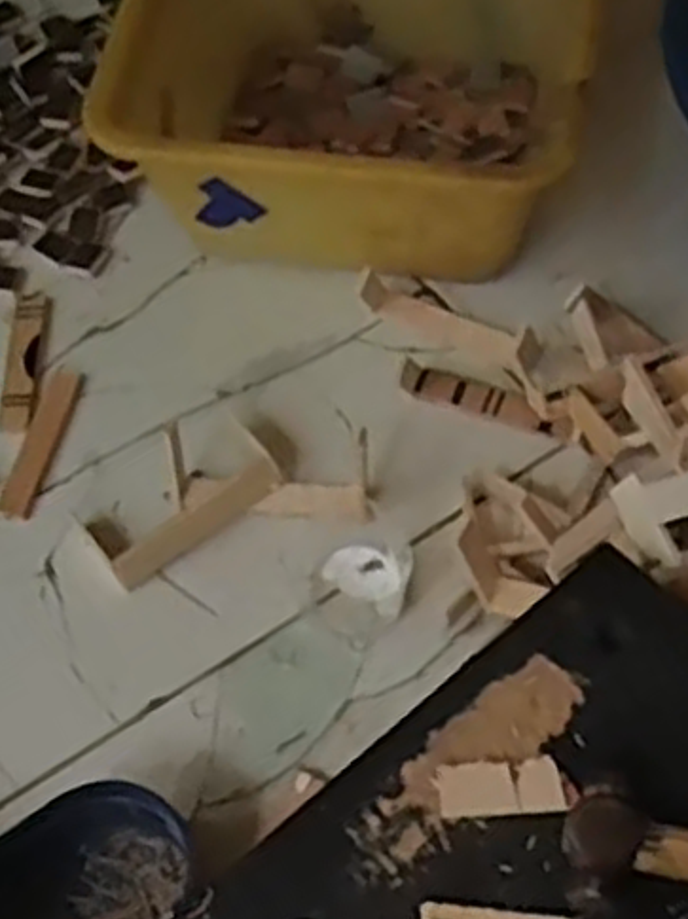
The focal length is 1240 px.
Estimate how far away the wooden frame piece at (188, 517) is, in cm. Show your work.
Edges: (99, 563), (271, 454)
Physical size ≈ 11.1 cm
Size in the image = √((271 − 99)² + (563 − 454)²) = 204 px
Depth = focal length × physical size ÷ size in the image = 1240 × 11.1 ÷ 204 = 67.5 cm
